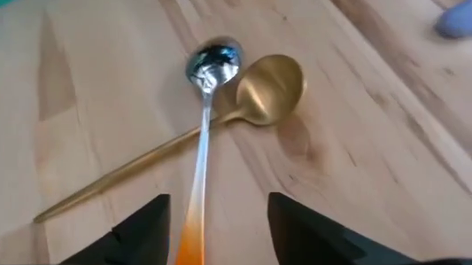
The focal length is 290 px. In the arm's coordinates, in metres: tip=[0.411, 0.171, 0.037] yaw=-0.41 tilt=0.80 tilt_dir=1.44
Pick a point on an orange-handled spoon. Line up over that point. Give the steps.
Orange-handled spoon: pixel (201, 156)
Spot straight below the gripper: (238, 224)
Error right in the picture ≈ -0.018 m
Error up in the picture ≈ 0.038 m
Picture right, in the arm's axes = (cos(yaw), sin(yaw)) = (cos(-0.41), sin(-0.41)) = (0.917, -0.399)
Picture up, in the arm's axes = (-sin(yaw), cos(yaw)) = (0.399, 0.917)
Move = error right × picture right + error up × picture up = -0.018 × (0.917, -0.399) + 0.038 × (0.399, 0.917) = (-0.001, 0.042) m
Goal = tip + move = (0.411, 0.171) + (-0.001, 0.042) = (0.410, 0.213) m
Distance to move = √((-0.001)² + 0.042²) = 0.042 m
Lined up to begin with (within 0.02 m)? 0.042 ≥ 0.02, so no
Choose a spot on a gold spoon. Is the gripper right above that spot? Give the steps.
Gold spoon: pixel (270, 90)
Spot straight below the gripper: (238, 224)
Error right in the picture ≈ 0.024 m
Error up in the picture ≈ 0.071 m
Picture right, in the arm's axes = (cos(yaw), sin(yaw)) = (cos(-0.41), sin(-0.41)) = (0.917, -0.399)
Picture up, in the arm's axes = (-sin(yaw), cos(yaw)) = (0.399, 0.917)
Move = error right × picture right + error up × picture up = 0.024 × (0.917, -0.399) + 0.071 × (0.399, 0.917) = (0.050, 0.056) m
Goal = tip + move = (0.411, 0.171) + (0.050, 0.056) = (0.461, 0.227) m
Distance to move = √(0.050² + 0.056²) = 0.075 m
Lined up (within 0.02 m)? 0.075 ≥ 0.02, so no
